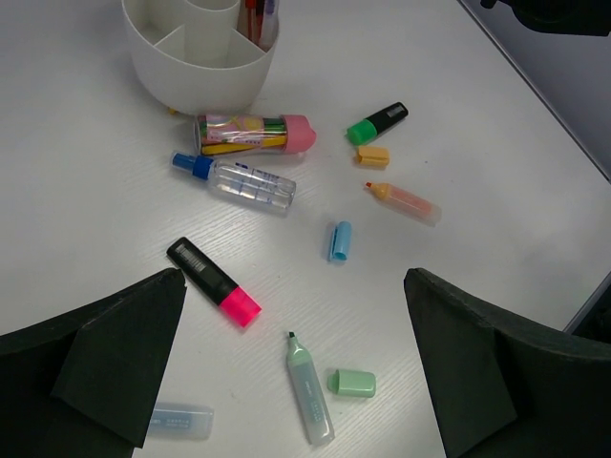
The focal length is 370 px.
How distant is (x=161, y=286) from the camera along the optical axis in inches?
5.12

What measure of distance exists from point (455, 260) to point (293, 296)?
21.5 cm

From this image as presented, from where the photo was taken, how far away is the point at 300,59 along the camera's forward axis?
1.633 ft

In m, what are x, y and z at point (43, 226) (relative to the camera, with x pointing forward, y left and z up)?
(0.333, 0.238, 0.007)

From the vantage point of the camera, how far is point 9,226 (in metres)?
0.324

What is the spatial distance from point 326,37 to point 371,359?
0.436 m

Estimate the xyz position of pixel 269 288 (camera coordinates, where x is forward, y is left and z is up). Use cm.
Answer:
(37.7, 3.9, -5.5)

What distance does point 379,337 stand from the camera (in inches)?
15.53

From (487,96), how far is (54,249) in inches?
24.51

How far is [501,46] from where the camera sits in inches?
26.13

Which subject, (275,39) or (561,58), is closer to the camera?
(275,39)

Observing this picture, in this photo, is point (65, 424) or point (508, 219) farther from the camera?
point (508, 219)

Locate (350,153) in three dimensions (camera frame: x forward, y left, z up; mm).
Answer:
(469, -54, 102)

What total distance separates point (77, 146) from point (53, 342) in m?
0.356

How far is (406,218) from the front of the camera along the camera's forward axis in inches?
18.08

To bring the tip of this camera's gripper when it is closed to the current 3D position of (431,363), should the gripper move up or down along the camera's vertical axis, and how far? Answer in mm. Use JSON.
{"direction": "down", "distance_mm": 26}

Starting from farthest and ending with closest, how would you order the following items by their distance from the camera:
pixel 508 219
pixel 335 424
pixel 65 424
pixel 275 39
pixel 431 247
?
pixel 508 219 → pixel 431 247 → pixel 275 39 → pixel 335 424 → pixel 65 424

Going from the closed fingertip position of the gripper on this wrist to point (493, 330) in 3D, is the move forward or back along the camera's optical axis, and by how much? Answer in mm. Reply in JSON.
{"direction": "back", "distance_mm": 67}

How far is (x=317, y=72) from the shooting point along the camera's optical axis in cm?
50.0

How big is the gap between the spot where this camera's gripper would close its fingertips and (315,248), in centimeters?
25.9

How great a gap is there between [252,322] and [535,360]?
1.035 feet

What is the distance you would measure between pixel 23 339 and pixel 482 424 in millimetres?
104

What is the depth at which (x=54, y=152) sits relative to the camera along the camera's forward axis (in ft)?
1.175

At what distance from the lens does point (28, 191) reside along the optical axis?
1.112 ft

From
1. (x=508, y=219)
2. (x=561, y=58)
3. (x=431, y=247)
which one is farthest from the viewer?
(x=561, y=58)

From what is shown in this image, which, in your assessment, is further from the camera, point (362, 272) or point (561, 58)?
point (561, 58)

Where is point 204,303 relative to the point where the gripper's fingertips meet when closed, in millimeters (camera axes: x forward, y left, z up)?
(203, 92, -49)
